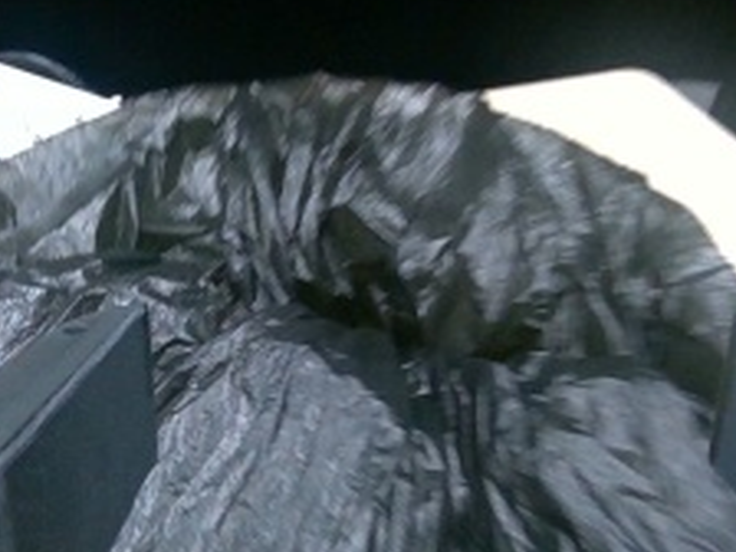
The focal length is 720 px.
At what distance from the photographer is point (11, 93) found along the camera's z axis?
289 millimetres

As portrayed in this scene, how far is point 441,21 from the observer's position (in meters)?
1.233

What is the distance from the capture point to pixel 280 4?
112.7 centimetres

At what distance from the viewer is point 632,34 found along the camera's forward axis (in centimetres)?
139.4

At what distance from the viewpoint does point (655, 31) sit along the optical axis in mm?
1414
